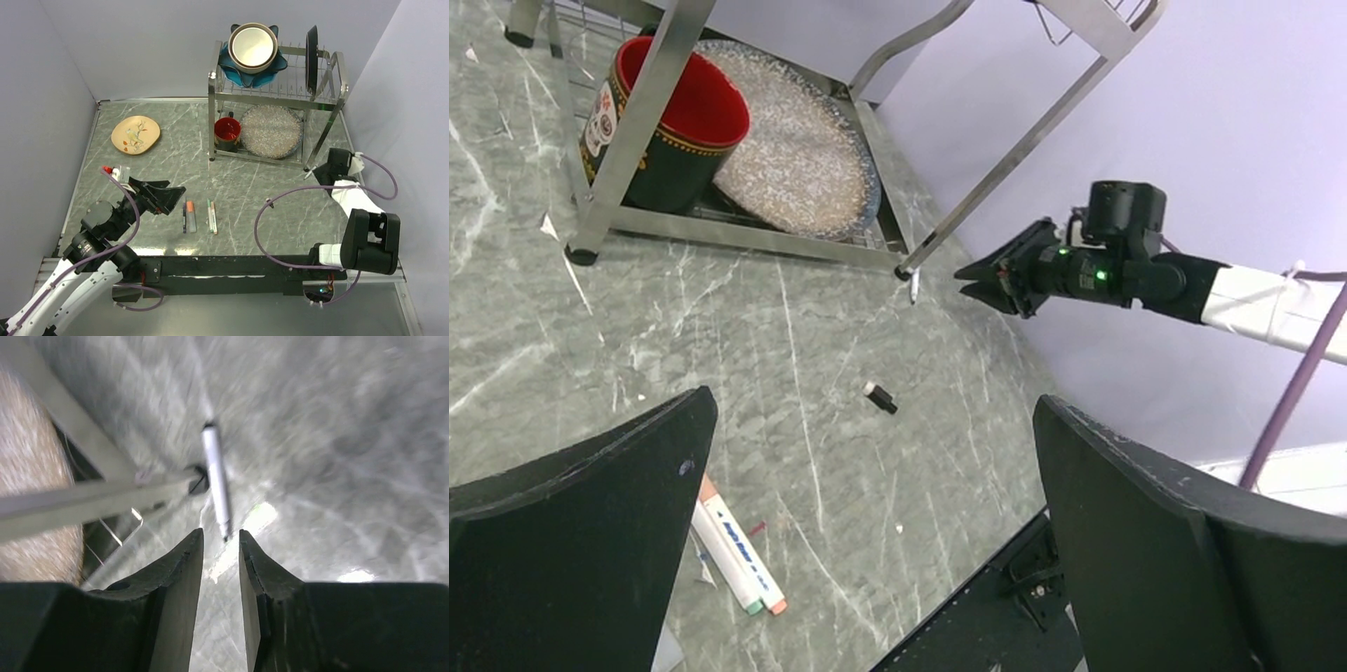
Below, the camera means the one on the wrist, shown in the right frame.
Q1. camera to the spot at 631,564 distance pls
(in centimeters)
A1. around 10.4 cm

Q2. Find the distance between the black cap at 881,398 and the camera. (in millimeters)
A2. around 554 mm

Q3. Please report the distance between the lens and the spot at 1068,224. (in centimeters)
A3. around 64.9 cm

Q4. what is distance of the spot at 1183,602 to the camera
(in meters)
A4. around 0.071 m

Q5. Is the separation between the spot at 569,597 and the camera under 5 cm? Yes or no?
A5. no

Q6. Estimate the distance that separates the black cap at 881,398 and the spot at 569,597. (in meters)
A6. around 0.471 m

